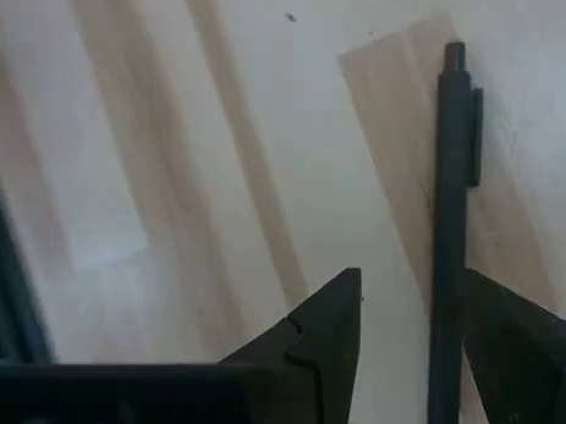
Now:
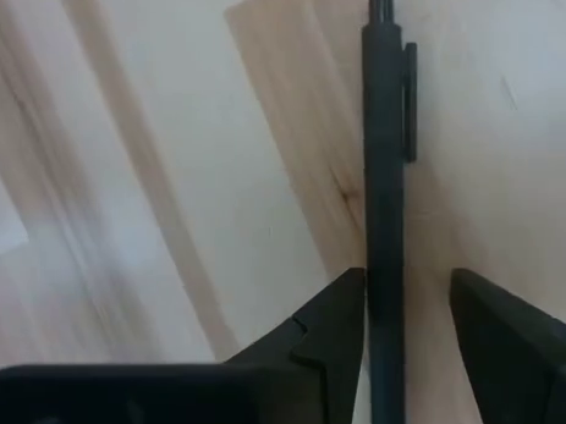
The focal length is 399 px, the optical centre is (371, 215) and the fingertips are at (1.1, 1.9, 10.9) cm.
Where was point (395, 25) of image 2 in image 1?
[466, 74]
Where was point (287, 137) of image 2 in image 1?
[386, 162]
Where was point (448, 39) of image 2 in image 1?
[524, 87]
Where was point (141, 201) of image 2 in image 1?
[252, 216]
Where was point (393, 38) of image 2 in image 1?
[463, 84]
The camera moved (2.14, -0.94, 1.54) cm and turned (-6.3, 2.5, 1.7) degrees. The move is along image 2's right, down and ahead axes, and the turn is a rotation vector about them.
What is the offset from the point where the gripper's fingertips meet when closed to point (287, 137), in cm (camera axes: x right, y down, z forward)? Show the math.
In image 1: (386, 162)
Lens distortion: small
Without the rotation = (386, 162) rotated by (6.3, -2.5, -1.7) degrees = (366, 116)
Shift in x = 366 - 287 = 79 px
Pixels from centre = 366 - 371 = -5 px
Depth = (focal length · move right - pixels from centre · move ahead) / shift = (399 · 2.14 - (-5) · 1.54) / 79 = (853.86 - (-7.7)) / 79 = 861.56 / 79 = 10.9 cm
Right of the camera = (x - centre x) · depth / focal length = (287 - 371) · 10.9 / 399 = -2.3 cm
Down from the camera = (y - centre y) · depth / focal length = (137 - 215) · 10.9 / 399 = -2.1 cm
From the fingertips = (right, down, depth) - fingertips = (-2.3, -2.1, 10.9) - (1.1, 1.9, 10.9) = (-3.4, -4.0, 0.0) cm
Would closing now pinch that exact spot? no
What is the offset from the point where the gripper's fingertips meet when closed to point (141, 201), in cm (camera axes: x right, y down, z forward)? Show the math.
In image 1: (252, 216)
Lens distortion: small
Without the rotation = (252, 216) rotated by (6.3, -2.5, -1.7) degrees = (231, 176)
Shift in x = 231 - 141 = 90 px
Pixels from centre = 231 - 371 = -140 px
Depth = (focal length · move right - pixels from centre · move ahead) / shift = (399 · 2.14 - (-140) · 1.54) / 90 = (853.86 - (-215.6)) / 90 = 1069.46 / 90 = 11.9 cm
Right of the camera = (x - centre x) · depth / focal length = (141 - 371) · 11.9 / 399 = -6.9 cm
Down from the camera = (y - centre y) · depth / focal length = (201 - 215) · 11.9 / 399 = -0.4 cm
From the fingertips = (right, down, depth) - fingertips = (-6.9, -0.4, 11.9) - (1.1, 1.9, 10.9) = (-8.0, -2.3, 1.0) cm
Would closing now pinch that exact spot? no
